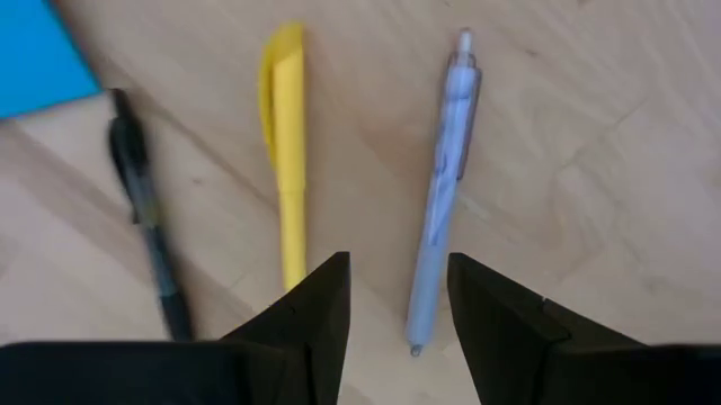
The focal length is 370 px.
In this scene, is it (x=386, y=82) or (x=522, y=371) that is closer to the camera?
(x=522, y=371)

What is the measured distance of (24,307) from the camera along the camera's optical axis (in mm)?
174

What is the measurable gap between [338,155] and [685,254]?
0.559 feet

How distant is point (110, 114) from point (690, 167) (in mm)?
247

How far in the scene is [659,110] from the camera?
0.489 feet

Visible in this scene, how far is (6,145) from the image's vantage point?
14.9 centimetres

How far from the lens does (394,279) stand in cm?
17.2

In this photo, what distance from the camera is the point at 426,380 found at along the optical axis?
0.628ft

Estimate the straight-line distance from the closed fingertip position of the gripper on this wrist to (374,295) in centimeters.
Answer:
7.0

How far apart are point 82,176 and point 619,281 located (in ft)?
0.82

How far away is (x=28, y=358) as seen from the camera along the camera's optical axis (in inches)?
1.35

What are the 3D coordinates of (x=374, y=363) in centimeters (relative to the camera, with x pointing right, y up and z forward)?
(0.6, -8.4, 18.8)

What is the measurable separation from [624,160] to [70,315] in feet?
0.88

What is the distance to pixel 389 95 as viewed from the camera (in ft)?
0.48

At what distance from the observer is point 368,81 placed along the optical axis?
0.14 m

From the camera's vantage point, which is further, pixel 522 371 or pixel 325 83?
pixel 325 83

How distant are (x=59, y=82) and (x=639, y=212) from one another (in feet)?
0.81

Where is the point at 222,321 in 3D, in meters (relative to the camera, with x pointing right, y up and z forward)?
(-0.069, -0.058, 0.178)

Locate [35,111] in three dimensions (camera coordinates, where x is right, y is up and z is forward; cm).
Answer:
(-13.2, 3.7, 14.5)

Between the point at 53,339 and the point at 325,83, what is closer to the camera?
the point at 325,83

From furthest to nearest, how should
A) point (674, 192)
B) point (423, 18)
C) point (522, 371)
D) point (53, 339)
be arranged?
point (53, 339) > point (674, 192) > point (423, 18) > point (522, 371)

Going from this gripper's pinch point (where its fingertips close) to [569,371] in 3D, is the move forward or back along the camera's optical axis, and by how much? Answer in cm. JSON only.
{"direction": "back", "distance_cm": 5.7}

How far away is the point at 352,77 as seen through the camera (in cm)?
14.3

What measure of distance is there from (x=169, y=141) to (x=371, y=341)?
13.2 centimetres

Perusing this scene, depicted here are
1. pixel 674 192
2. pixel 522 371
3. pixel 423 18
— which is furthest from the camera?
pixel 674 192

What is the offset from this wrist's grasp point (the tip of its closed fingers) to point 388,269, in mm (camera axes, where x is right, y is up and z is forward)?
(1, -12, 61)

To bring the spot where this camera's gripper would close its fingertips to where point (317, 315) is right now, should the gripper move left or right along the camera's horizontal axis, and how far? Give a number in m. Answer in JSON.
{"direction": "left", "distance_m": 0.019}
